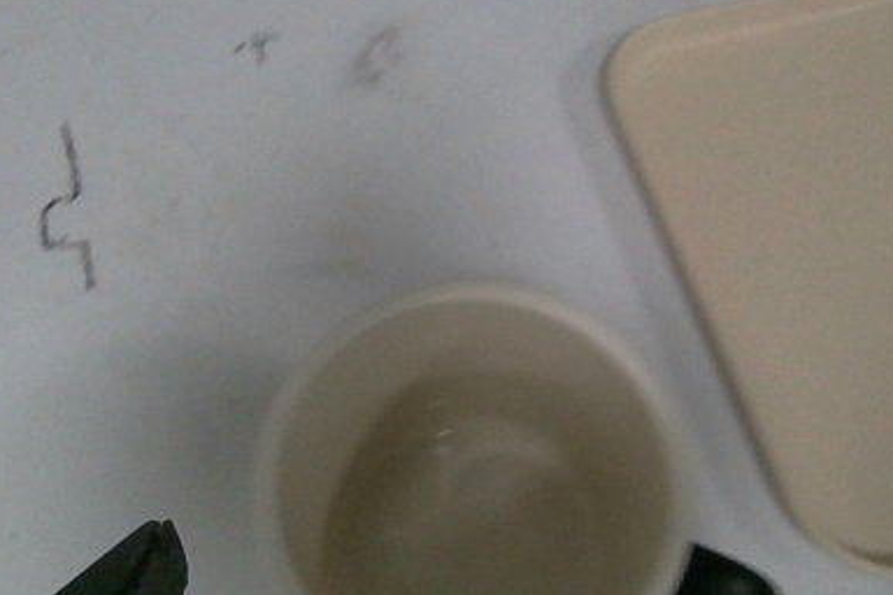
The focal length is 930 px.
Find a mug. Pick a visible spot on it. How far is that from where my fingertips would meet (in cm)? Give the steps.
Where the fingertips would meet: at (538, 530), depth ~ 10.2 cm
Mug: at (475, 512), depth ~ 28.5 cm
Forward = object depth - fingertip depth = 28.5 - 10.2 = 18.3 cm
Right of the fingertips ~ -0.3 cm
Down from the fingertips ~ 3.3 cm
Distance = sqrt(forward**2 + right**2 + down**2) = sqrt(18.3**2 + (-0.3)**2 + 3.3**2) = 18.6 cm
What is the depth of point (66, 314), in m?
0.311
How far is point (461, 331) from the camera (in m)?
0.236
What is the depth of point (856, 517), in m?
0.285
